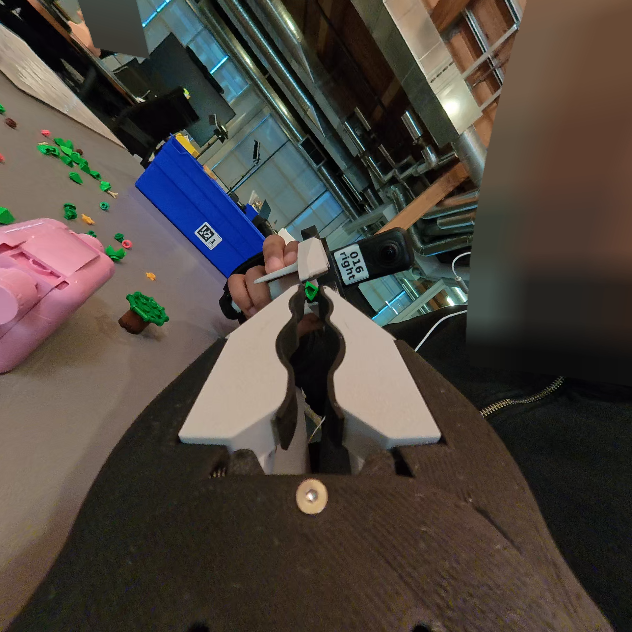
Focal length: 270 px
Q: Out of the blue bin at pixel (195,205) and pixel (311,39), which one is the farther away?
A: Pixel (311,39) is further.
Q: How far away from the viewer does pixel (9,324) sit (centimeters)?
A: About 9.5 cm.
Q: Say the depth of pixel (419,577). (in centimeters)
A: Somewhere near 4.1 cm.
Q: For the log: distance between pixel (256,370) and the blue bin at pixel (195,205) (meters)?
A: It's about 0.468 m.
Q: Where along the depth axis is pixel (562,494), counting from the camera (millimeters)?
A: I'd say 163 mm.
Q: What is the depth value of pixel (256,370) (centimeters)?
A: Depth: 8.3 cm.
